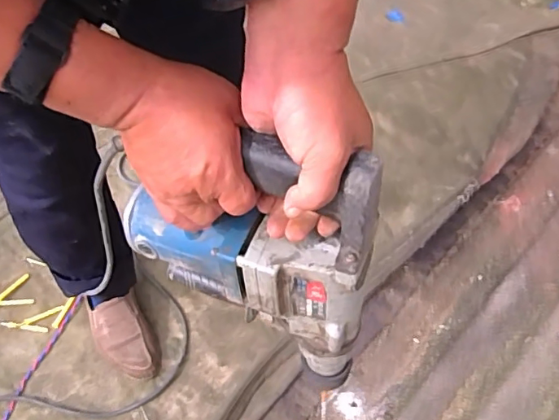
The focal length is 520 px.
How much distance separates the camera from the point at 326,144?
347mm

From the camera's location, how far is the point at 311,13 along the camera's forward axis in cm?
33.3

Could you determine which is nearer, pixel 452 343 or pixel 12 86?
pixel 12 86

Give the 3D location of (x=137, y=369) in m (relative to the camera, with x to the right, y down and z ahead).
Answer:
(-0.251, 0.280, 0.856)

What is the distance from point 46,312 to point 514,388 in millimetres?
804

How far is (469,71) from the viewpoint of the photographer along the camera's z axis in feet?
4.66

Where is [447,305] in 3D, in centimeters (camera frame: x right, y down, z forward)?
(29.7, 18.2, 100.4)

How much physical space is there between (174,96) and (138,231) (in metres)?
0.18

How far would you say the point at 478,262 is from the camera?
42.05 inches

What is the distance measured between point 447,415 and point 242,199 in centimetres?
63.9

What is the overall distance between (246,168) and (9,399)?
28.19 inches

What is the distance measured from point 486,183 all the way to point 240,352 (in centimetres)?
63.8

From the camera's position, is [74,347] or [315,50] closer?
[315,50]

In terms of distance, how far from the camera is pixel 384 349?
0.95 meters

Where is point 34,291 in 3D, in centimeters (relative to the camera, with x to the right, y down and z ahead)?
(-46.8, 15.6, 91.9)

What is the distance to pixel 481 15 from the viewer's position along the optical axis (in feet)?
5.00

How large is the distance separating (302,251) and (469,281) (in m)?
0.70

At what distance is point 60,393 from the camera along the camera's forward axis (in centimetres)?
84.6

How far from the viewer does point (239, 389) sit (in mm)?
891

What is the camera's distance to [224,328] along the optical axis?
949 mm
